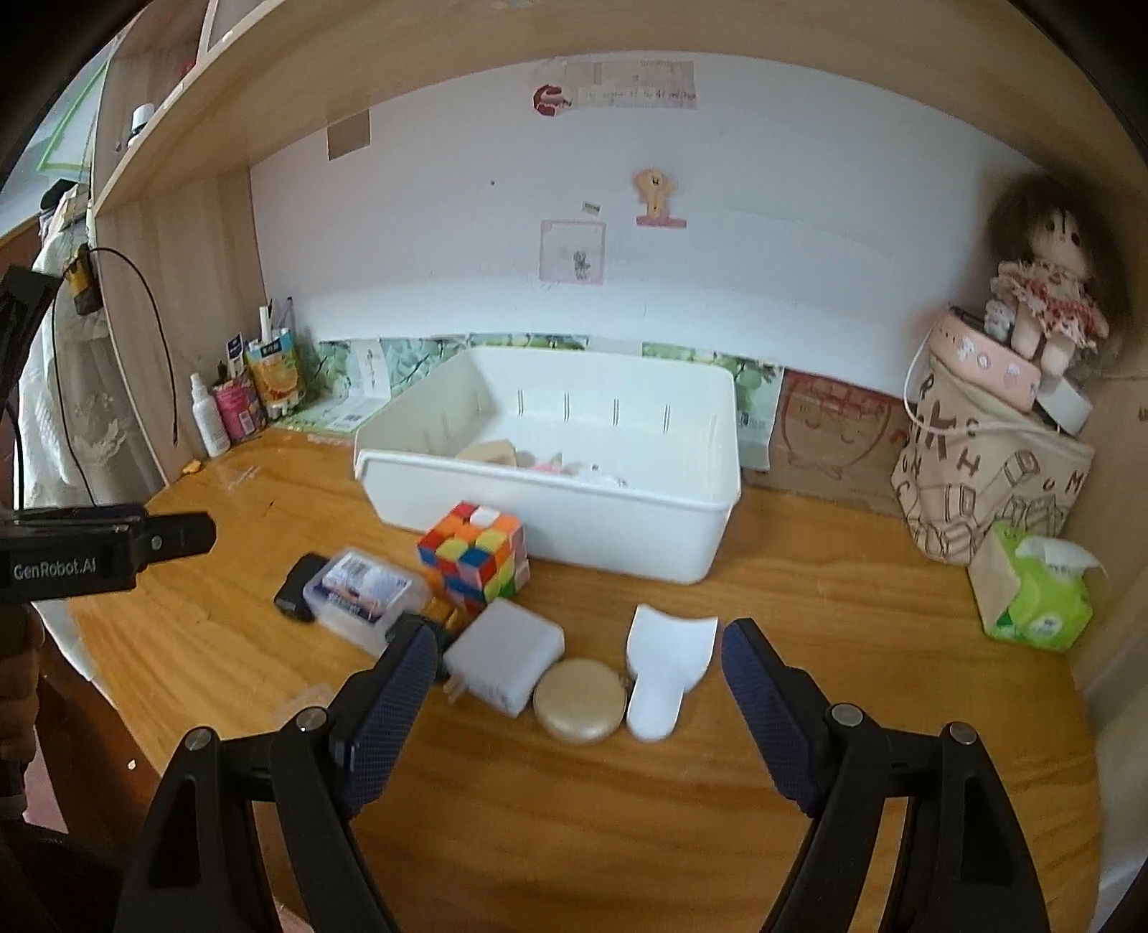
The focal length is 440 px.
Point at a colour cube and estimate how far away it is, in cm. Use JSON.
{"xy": [472, 555], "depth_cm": 27.7}
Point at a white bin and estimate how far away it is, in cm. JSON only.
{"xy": [655, 425], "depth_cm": 49.9}
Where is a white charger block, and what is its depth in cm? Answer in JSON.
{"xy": [508, 646], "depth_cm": 25.2}
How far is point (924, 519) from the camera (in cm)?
34.0
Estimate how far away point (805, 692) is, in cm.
7.7
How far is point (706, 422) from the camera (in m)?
0.477
